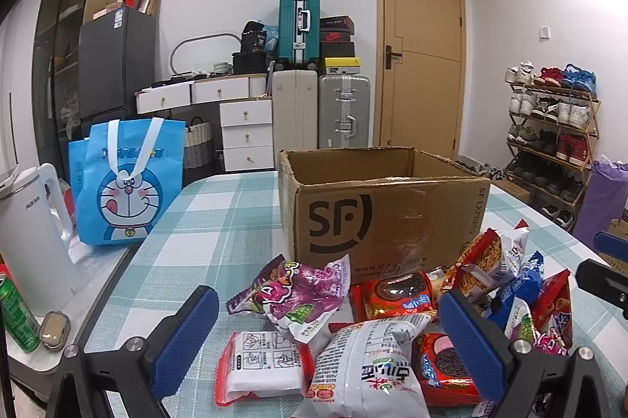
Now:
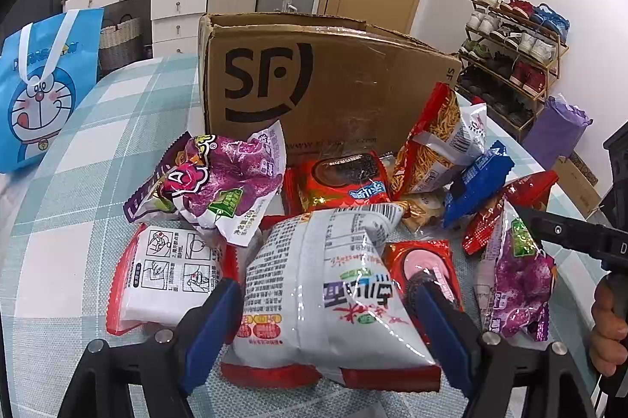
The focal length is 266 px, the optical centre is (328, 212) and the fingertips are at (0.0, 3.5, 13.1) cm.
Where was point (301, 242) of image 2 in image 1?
[353, 341]
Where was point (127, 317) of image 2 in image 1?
[234, 389]
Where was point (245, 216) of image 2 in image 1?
[311, 324]
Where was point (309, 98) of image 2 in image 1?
[371, 233]
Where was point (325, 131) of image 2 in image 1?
[385, 256]
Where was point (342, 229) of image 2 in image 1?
[379, 334]
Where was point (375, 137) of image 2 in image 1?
[424, 257]
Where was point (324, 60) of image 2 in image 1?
[380, 204]
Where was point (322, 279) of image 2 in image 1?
[362, 363]
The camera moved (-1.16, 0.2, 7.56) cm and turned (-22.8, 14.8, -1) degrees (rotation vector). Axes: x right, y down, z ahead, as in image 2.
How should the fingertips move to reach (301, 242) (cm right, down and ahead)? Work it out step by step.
In image 1: (353, 341)
Lens distortion: too large to triangulate
Depth by eye ≈ 12.1 cm
Right of the camera = (x − centre x) × depth ÷ focal length = (301 − 328) × 12.1 ÷ 266 = -1.2 cm
Down from the camera = (y − centre y) × depth ÷ focal length = (242 − 212) × 12.1 ÷ 266 = 1.4 cm
Offset = (right, down, depth) − fingertips = (-1.2, 1.4, 12.1) − (0.0, 3.5, 13.1) = (-1.2, -2.1, -1.0) cm
Between the fingers? no
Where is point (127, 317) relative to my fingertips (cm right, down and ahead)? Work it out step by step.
In image 1: (234, 389)
Lens distortion: too large to triangulate
Depth by eye ≈ 11.3 cm
Right of the camera ≈ -11.7 cm
Down from the camera ≈ 6.1 cm
Offset = (right, down, depth) − fingertips = (-11.7, 6.1, 11.3) − (0.0, 3.5, 13.1) = (-11.7, 2.6, -1.8) cm
Between the fingers? no
